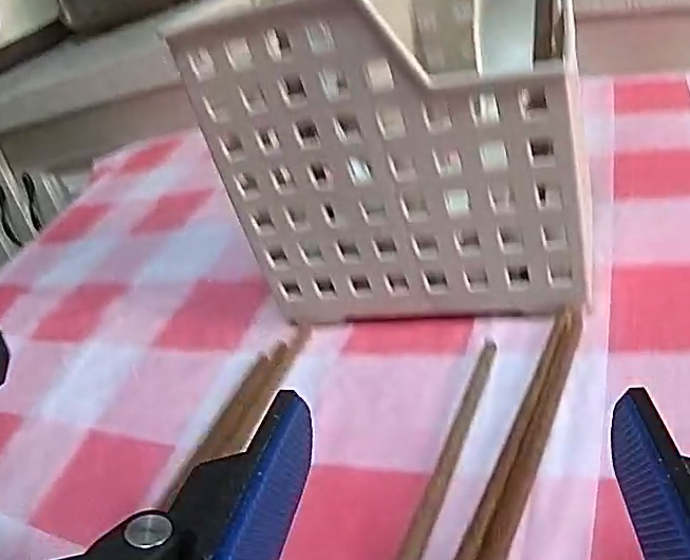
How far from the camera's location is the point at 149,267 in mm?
412

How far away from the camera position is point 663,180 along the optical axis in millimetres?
319

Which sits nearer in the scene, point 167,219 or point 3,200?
point 167,219

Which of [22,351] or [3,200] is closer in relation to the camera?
[22,351]

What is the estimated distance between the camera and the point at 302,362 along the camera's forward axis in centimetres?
28.7

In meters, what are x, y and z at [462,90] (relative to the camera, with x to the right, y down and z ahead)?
(0.038, -0.064, 0.210)

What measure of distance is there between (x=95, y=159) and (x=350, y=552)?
2.033 ft

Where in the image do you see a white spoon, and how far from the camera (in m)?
[509,3], 0.248 m

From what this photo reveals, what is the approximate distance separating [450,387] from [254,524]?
167 millimetres

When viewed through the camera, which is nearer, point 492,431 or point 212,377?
point 492,431

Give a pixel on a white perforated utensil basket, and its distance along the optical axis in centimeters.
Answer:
[404,172], 24.0 centimeters

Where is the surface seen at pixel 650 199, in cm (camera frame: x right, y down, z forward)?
(15.7, -4.1, 30.9)

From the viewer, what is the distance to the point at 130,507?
0.24 metres

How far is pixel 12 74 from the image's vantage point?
0.89m

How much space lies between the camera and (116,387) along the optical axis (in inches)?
12.37

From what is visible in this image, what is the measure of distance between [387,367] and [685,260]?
0.460ft

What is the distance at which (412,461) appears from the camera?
22.4cm

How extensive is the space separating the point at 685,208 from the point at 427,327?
0.473ft

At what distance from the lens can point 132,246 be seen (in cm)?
44.7
